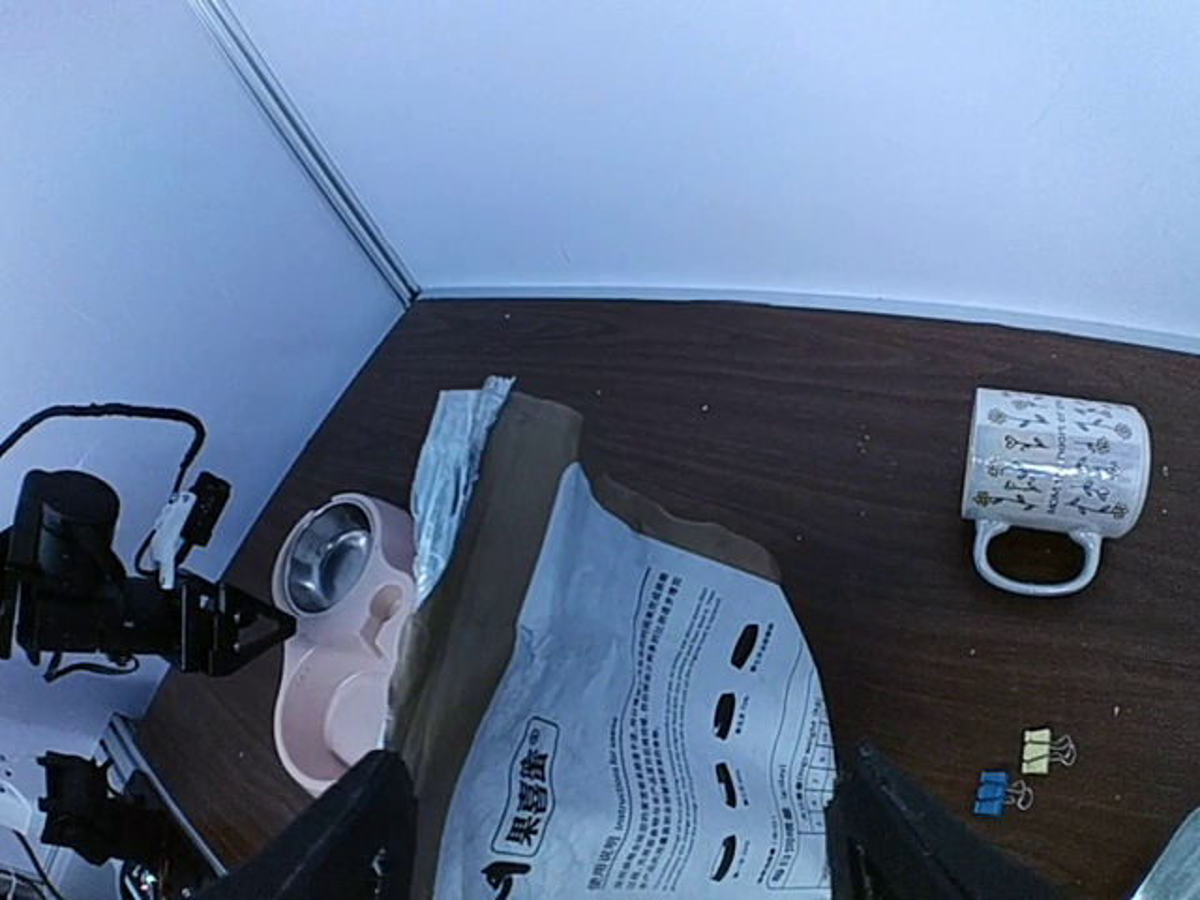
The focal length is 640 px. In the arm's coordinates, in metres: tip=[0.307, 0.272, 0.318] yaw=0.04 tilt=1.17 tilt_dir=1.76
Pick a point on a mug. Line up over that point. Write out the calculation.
Mug: at (1056, 464)
Spot straight below the gripper: (760, 849)
Error right in the image ≈ 0.198 m
Error up in the image ≈ 0.177 m
Image right, in the arm's axes = (cos(yaw), sin(yaw)) = (cos(0.04), sin(0.04)) = (0.999, 0.040)
Image up, in the arm's axes = (-sin(yaw), cos(yaw)) = (-0.040, 0.999)
Move = error right × image right + error up × image up = 0.198 × (0.999, 0.040) + 0.177 × (-0.040, 0.999) = (0.191, 0.185) m
New position = tip + move = (0.307, 0.272) + (0.191, 0.185) = (0.498, 0.457) m
Distance to move = √(0.191² + 0.185²) = 0.266 m
Lined up already (within 0.02 m)? 0.266 ≥ 0.02, so no
